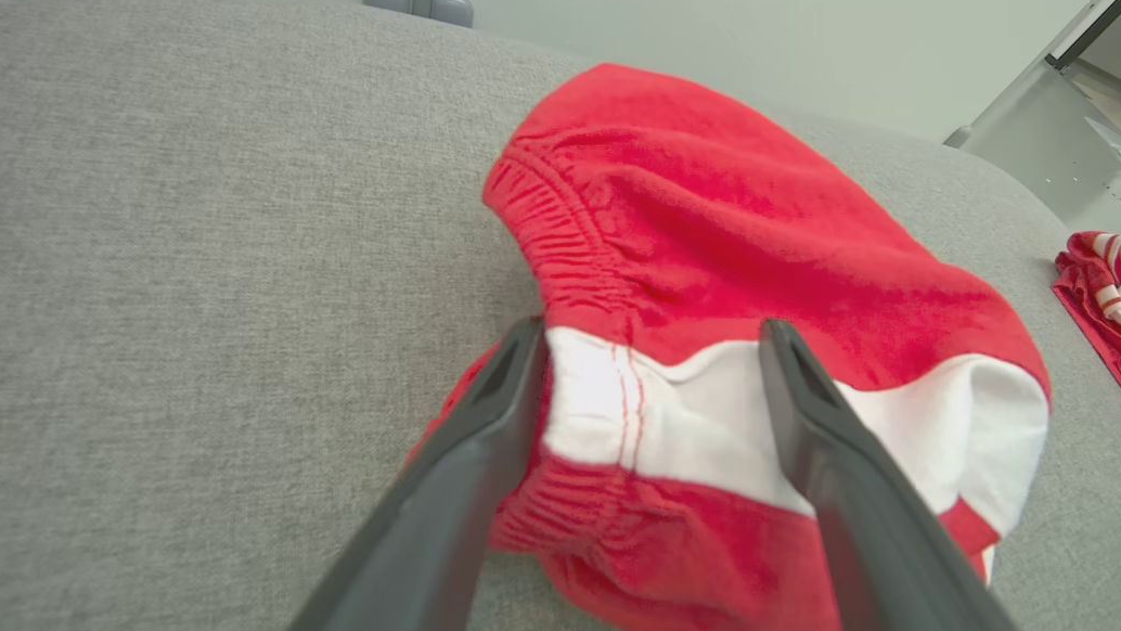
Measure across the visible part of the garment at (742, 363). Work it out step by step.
Physical size ≈ 12.9 cm
Endpoints: (570, 599), (866, 195)
Apparent size = √((866 - 570)² + (599 - 195)²) = 501 px
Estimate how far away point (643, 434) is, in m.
0.09
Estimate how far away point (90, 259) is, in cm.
13.3
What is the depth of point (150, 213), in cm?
14.7
